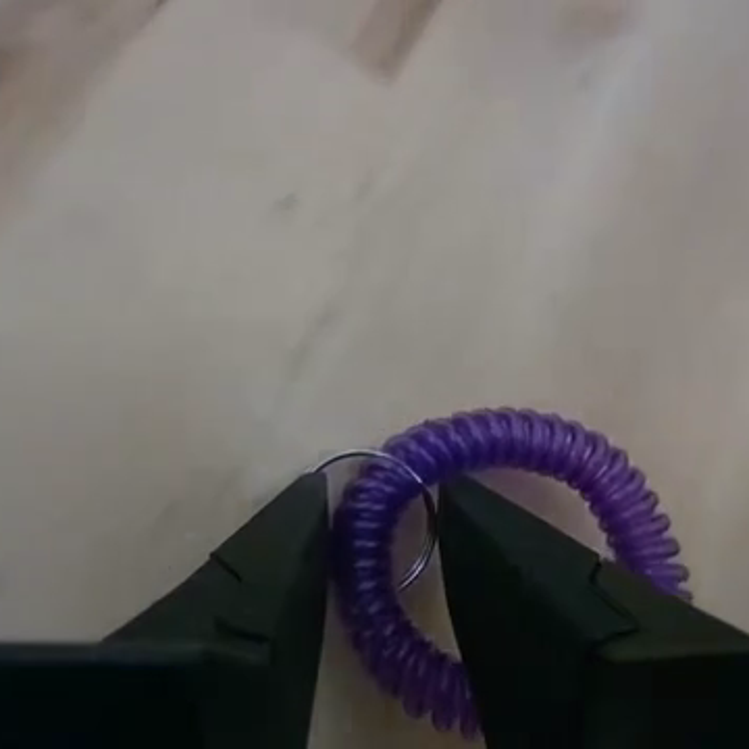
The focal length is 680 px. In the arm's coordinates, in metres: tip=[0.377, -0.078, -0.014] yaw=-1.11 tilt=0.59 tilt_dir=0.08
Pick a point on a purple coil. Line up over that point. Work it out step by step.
Purple coil: pixel (506, 437)
Going straight down, the gripper lands at: (386, 498)
Error right in the picture ≈ 0.018 m
Error up in the picture ≈ 0.009 m
Picture right, in the arm's axes = (cos(yaw), sin(yaw)) = (cos(-1.11), sin(-1.11)) = (0.445, -0.896)
Picture up, in the arm's axes = (-sin(yaw), cos(yaw)) = (0.896, 0.445)
Move = error right · picture right + error up · picture up = 0.018 · (0.445, -0.896) + 0.009 · (0.896, 0.445) = (0.016, -0.012) m
Target = tip + move = (0.377, -0.078) + (0.016, -0.012) = (0.393, -0.090) m
Length of the move = √(0.016² + (-0.012)²) = 0.02000 m
Lined up to begin with (within 0.02 m)? 0.02000 ≥ 0.02, so no
